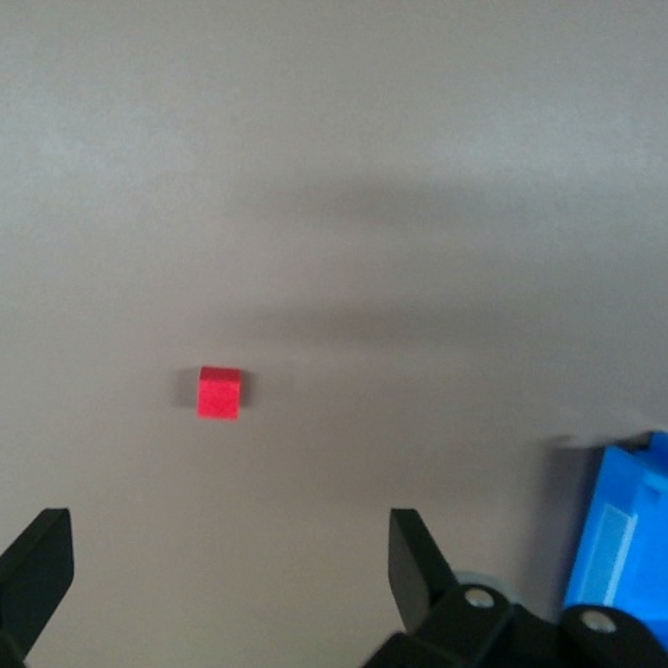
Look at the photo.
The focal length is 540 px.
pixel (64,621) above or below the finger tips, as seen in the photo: below
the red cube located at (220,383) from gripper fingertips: 29.4 cm
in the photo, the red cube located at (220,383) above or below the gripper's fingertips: above
